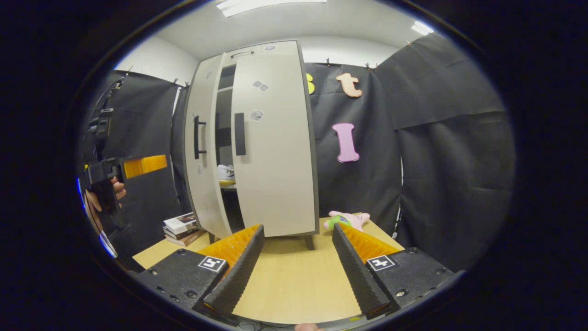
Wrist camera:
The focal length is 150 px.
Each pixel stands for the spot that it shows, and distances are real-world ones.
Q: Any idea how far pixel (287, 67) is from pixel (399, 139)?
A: 96.2 cm
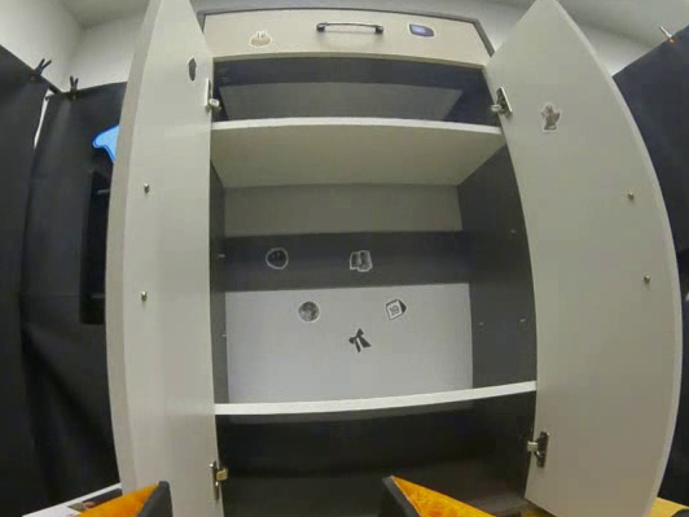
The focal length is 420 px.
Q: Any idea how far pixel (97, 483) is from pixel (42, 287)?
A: 60.1 cm
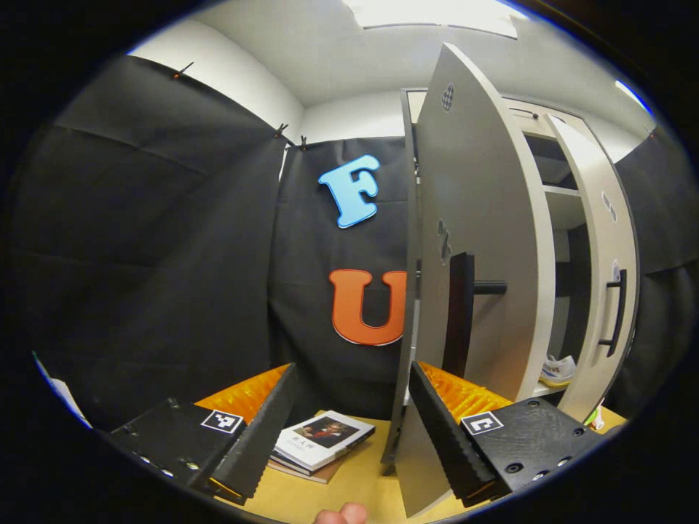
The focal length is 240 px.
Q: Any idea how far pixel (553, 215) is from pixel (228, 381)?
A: 111.0 cm
